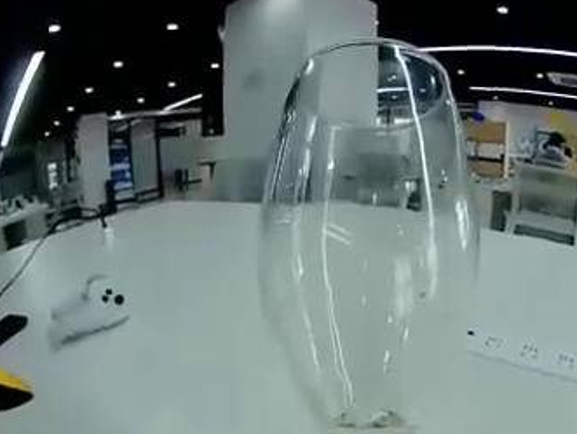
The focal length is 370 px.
### Range to the spot at pixel [149, 274]?
Around 70.4 cm.

### I'd like the distance from the camera to the spot at pixel [227, 40].
It's 327.3 cm away.

### Which is more close to camera, the spot at pixel [494, 44] or the spot at pixel [224, 335]?
That would be the spot at pixel [224, 335].

